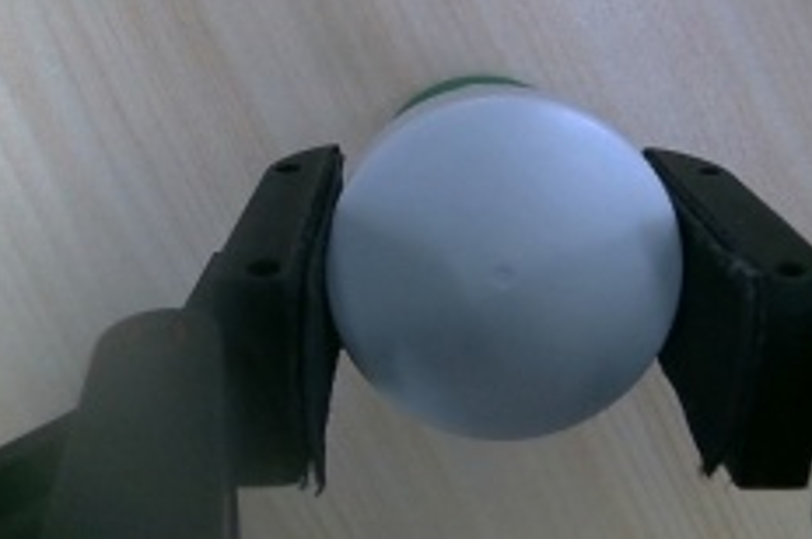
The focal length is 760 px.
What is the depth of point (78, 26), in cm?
13.9
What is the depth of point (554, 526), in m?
0.152
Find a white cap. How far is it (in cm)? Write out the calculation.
Position in the image: (502, 274)
Opposite edges: (349, 189), (659, 344)
Size in the image = √((659 - 349)² + (344 - 189)²) = 347 px
Real size ≈ 3.9 cm
Depth = focal length × real size / size in the image = 760 × 3.9 / 347 = 8.5 cm
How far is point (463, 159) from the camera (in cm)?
8.4
